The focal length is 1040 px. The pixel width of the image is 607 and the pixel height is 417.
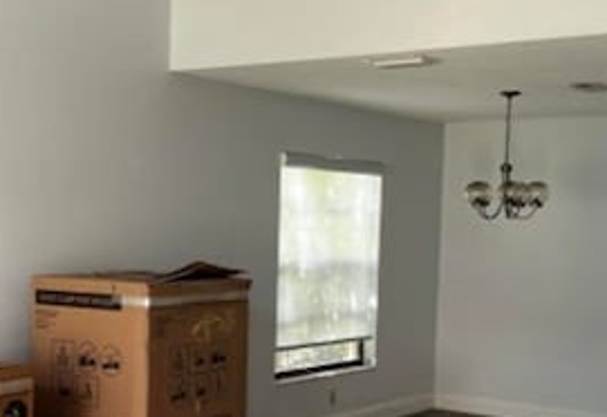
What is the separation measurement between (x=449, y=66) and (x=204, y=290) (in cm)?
177

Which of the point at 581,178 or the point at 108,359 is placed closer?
the point at 108,359

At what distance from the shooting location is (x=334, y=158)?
24.7ft

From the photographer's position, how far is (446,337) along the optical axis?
8.79 metres

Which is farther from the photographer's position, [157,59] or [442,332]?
[442,332]

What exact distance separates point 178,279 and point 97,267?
82 centimetres

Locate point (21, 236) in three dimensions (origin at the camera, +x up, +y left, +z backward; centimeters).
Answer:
(-14, 139, -511)

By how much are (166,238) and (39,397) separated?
1392 mm

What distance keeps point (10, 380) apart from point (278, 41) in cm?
231

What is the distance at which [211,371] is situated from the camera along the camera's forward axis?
5.11m

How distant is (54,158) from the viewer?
5293 mm

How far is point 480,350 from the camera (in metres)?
8.59

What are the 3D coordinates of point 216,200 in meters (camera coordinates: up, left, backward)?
(0.04, 0.54, -6.42)

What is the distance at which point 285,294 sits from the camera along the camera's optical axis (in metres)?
7.19

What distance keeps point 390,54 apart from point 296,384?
2805 mm

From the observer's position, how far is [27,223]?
5142mm

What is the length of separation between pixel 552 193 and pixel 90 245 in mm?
4112

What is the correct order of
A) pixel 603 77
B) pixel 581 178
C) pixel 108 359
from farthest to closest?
pixel 581 178, pixel 603 77, pixel 108 359

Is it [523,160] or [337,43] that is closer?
[337,43]

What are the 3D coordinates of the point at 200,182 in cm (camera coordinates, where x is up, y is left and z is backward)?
(15, 62, -629)

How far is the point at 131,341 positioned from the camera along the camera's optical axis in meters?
4.73

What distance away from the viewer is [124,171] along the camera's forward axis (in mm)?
5721

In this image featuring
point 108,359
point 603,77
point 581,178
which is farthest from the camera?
point 581,178
